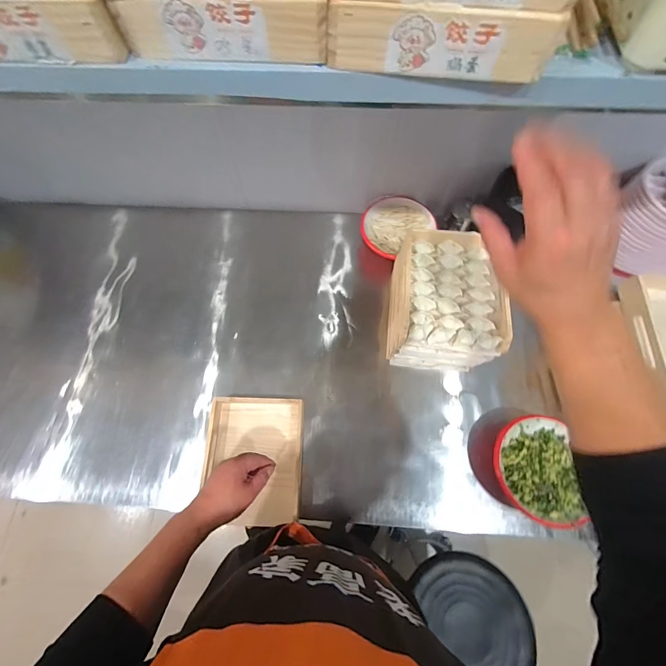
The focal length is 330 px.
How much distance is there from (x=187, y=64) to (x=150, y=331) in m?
0.68

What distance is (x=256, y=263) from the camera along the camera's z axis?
115.8cm

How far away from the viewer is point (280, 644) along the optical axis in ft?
0.90

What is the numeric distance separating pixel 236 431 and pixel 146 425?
214 mm

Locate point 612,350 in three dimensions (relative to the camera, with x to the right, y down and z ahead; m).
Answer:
(0.237, 0.014, 0.290)

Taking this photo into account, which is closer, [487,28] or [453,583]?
[487,28]

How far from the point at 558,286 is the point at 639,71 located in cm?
23.5

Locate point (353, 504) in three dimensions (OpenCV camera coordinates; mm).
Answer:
(41, 355, 699)

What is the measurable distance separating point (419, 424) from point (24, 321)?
4.196 ft

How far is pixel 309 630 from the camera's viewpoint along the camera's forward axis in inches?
11.18

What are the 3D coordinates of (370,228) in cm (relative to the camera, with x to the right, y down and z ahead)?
(9.7, -27.8, 87.7)

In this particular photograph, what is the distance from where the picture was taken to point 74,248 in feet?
4.08

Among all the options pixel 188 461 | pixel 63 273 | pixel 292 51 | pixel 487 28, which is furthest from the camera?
pixel 63 273

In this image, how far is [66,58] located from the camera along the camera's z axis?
31.1 cm

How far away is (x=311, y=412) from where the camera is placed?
750 mm

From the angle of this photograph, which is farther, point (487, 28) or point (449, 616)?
point (449, 616)

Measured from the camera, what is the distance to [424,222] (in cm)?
87.9

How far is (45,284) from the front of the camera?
1.13m

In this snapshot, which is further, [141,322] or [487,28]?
[141,322]

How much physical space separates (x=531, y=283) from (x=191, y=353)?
2.542ft

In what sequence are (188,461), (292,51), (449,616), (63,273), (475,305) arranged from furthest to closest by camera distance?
(63,273) → (449,616) → (188,461) → (475,305) → (292,51)

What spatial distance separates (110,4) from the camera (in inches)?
11.16

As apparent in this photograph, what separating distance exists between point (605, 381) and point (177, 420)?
0.77 meters
